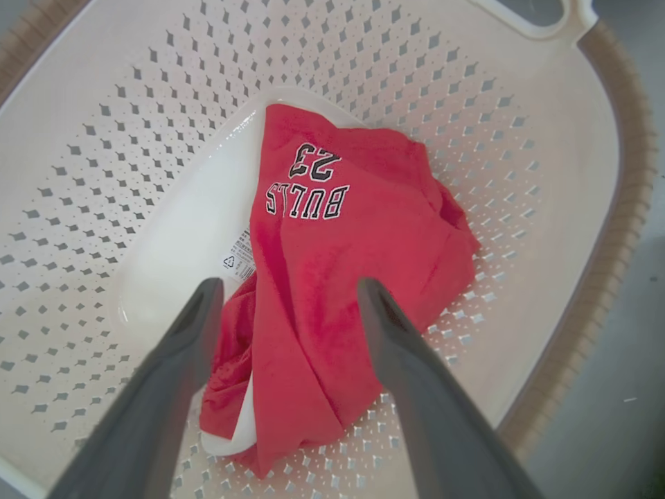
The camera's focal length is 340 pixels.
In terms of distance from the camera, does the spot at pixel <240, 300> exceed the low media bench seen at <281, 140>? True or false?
I can't spot any low media bench.

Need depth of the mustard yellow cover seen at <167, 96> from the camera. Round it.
There isn't a mustard yellow cover in this view.

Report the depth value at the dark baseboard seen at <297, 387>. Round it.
I can't answer that: there isn't a dark baseboard in the photo.

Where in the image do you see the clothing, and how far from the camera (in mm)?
<341, 228>, 208 millimetres

